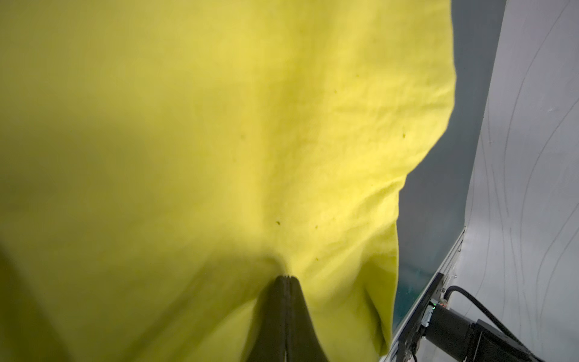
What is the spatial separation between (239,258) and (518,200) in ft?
2.177

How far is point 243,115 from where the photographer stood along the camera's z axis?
0.062m

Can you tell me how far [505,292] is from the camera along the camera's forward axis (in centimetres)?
53.4

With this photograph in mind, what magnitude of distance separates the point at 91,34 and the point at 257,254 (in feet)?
0.277

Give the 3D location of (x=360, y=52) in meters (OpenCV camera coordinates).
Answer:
(0.026, -0.041, 0.072)

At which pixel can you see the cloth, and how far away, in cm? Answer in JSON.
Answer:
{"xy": [219, 125], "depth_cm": 6.0}

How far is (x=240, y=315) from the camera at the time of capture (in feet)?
0.303

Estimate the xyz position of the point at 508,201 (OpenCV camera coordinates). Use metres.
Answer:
(0.519, 0.054, 0.473)

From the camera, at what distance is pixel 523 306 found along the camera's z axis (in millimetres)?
514

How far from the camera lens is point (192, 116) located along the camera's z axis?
0.185 ft

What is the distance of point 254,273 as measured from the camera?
0.308 ft

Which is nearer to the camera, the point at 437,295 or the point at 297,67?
the point at 297,67

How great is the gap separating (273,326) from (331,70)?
0.082 meters

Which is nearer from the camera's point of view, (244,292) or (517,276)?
(244,292)

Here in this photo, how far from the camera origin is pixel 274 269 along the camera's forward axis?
0.329ft

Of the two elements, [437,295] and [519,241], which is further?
[519,241]

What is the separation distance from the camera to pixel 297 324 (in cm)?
6.7
